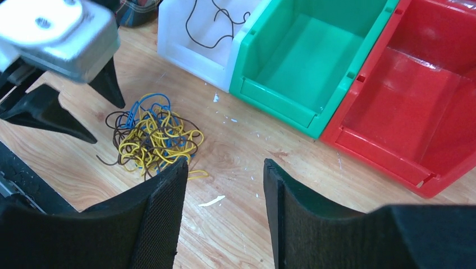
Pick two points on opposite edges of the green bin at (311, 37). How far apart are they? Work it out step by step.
Physical span ≈ 12.1 cm
Opposite edges: (260, 16), (358, 72)
Apparent span = sqrt((358 - 260)^2 + (72 - 16)^2) = 113 px
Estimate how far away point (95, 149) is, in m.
0.337
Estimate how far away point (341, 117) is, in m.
0.242
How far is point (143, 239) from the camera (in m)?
0.079
